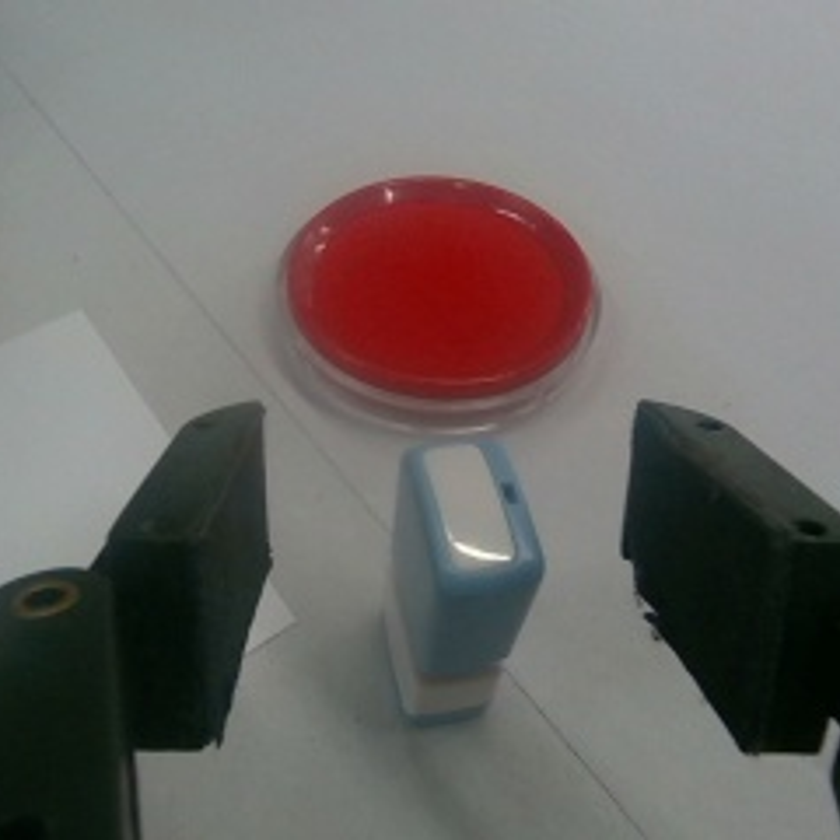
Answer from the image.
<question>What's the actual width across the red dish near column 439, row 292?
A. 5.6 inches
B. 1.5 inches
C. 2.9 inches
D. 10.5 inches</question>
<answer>C. 2.9 inches</answer>
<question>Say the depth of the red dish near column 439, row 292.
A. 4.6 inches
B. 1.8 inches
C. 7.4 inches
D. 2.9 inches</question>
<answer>C. 7.4 inches</answer>
